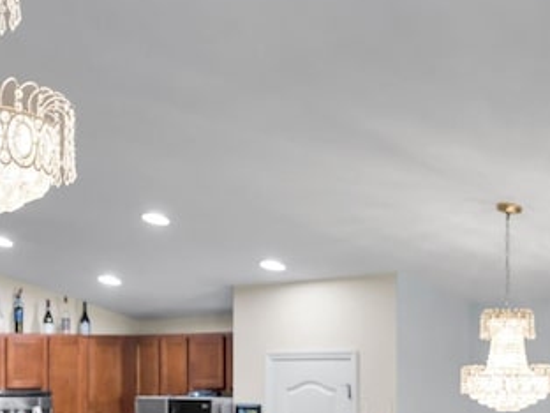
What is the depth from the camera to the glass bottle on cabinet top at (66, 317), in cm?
970.3
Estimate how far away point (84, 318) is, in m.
9.72
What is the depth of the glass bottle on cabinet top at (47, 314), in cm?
953.9
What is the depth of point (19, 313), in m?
9.39
